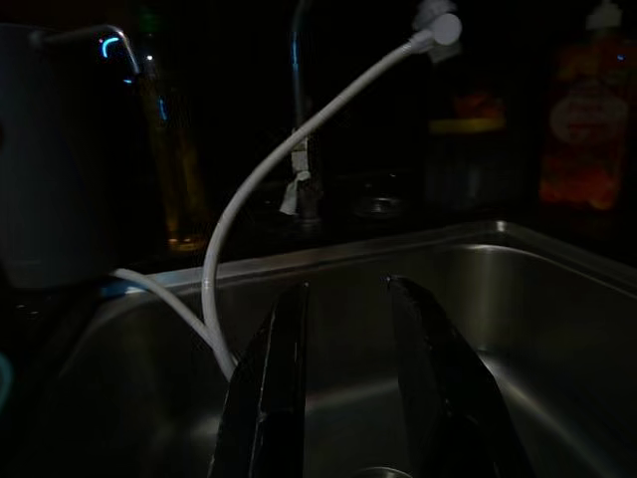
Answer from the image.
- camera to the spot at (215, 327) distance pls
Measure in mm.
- 311 mm or so.
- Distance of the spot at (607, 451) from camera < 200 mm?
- no
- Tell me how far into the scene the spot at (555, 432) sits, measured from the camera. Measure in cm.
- Around 43.8 cm.
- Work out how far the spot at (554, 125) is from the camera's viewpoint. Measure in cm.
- That's 50.5 cm.
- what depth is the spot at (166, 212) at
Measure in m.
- Maybe 0.474 m.
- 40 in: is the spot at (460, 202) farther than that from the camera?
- no
